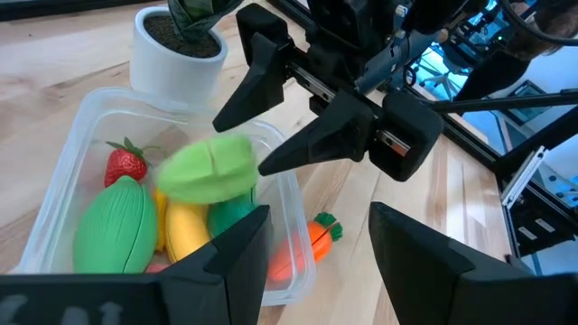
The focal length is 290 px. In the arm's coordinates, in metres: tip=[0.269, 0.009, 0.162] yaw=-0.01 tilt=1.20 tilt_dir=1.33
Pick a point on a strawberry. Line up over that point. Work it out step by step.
Strawberry: at (125, 165)
Spot straight below the gripper: below the image
Gap right in the image ≈ -0.089 m
Gap up in the image ≈ 0.101 m
Image right, in the arm's axes = (cos(yaw), sin(yaw)) = (cos(-0.01), sin(-0.01)) = (1.000, -0.010)
Image up, in the arm's axes = (-sin(yaw), cos(yaw)) = (0.010, 1.000)
Move = gap right · image right + gap up · image up = -0.089 · (1.000, -0.010) + 0.101 · (0.010, 1.000) = (-0.088, 0.102) m
Goal = tip + move = (0.269, 0.009) + (-0.088, 0.102) = (0.181, 0.111) m
Length of the move = √((-0.088)² + 0.102²) = 0.135 m
Already lined up (within 0.02 m)? 0.135 ≥ 0.02, so no
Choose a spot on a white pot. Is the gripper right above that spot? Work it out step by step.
White pot: at (176, 50)
Spot straight below the gripper: below the image
Gap right in the image ≈ -0.093 m
Gap up in the image ≈ 0.226 m
Image right, in the arm's axes = (cos(yaw), sin(yaw)) = (cos(-0.01), sin(-0.01)) = (1.000, -0.010)
Image up, in the arm's axes = (-sin(yaw), cos(yaw)) = (0.010, 1.000)
Move = gap right · image right + gap up · image up = -0.093 · (1.000, -0.010) + 0.226 · (0.010, 1.000) = (-0.091, 0.227) m
Goal = tip + move = (0.269, 0.009) + (-0.091, 0.227) = (0.178, 0.236) m
Length of the move = √((-0.091)² + 0.227²) = 0.245 m
Lined up (within 0.02 m)? 0.245 ≥ 0.02, so no
